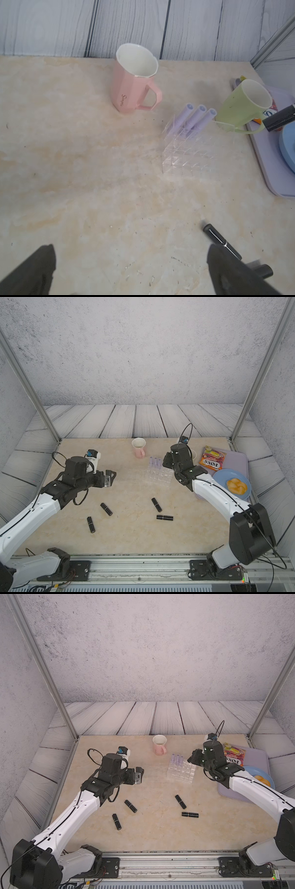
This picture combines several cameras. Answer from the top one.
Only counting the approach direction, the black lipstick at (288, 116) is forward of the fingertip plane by 158 mm.
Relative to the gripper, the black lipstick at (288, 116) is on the right.
